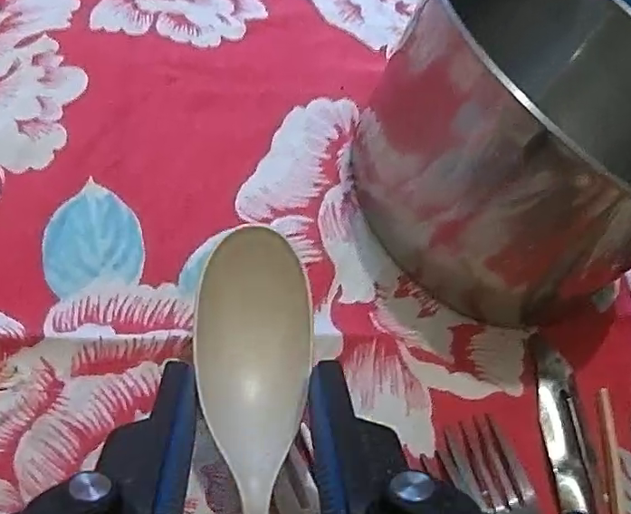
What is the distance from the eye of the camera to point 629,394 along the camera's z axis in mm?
193

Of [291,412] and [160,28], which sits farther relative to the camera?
[160,28]

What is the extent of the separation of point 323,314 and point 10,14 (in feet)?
0.58

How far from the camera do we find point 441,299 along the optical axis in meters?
0.18

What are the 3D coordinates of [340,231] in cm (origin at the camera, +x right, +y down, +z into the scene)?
(0.8, -0.8, 18.5)

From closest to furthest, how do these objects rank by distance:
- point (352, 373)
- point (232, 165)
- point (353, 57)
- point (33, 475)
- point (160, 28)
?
point (33, 475) → point (352, 373) → point (232, 165) → point (160, 28) → point (353, 57)

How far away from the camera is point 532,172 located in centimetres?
12.7

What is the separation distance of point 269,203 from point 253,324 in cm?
5.9

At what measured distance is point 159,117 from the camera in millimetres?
187

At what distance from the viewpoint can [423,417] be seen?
16.3 cm

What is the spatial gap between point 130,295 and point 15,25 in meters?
0.13

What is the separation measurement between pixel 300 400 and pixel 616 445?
0.13m

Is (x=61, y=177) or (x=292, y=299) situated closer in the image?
(x=292, y=299)

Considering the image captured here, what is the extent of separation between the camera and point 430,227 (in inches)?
6.49

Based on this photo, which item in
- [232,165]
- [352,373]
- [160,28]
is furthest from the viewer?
[160,28]

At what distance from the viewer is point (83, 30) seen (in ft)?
0.65

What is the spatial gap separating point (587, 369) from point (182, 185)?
0.531ft

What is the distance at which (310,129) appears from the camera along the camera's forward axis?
205 millimetres

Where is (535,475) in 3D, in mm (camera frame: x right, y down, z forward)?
(74, 71, 164)

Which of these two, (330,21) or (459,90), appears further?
(330,21)

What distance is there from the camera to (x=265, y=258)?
145 mm

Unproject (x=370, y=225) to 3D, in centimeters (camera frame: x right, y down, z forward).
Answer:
(1.9, -1.1, 18.8)

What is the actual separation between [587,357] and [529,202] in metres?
0.09
